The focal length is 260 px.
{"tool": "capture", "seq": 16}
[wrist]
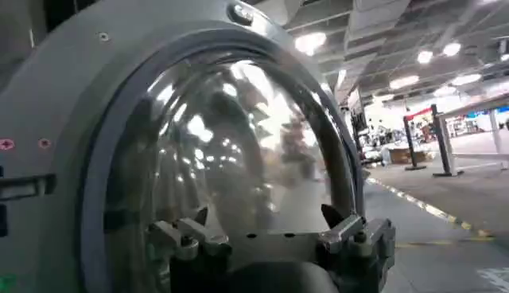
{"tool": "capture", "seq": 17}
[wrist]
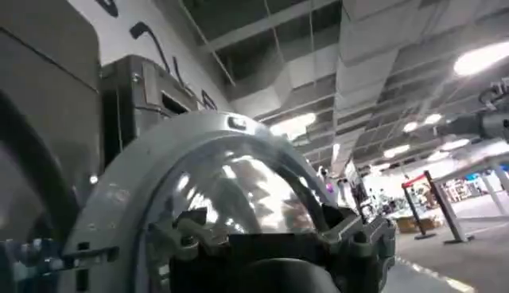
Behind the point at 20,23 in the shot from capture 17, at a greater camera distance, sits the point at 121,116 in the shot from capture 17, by 17.2 cm.
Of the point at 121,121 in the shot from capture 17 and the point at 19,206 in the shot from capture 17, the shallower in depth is the point at 19,206 in the shot from capture 17.
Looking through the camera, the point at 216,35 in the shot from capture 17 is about 435.8 cm away.
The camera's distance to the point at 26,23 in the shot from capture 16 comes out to 26.0 cm.
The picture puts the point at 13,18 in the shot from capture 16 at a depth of 25.0 cm.
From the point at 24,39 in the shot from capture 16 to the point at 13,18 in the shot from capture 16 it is 1.9 cm.
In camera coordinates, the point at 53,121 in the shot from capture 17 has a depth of 33.1 cm.
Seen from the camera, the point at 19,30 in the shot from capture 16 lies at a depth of 25.2 cm.
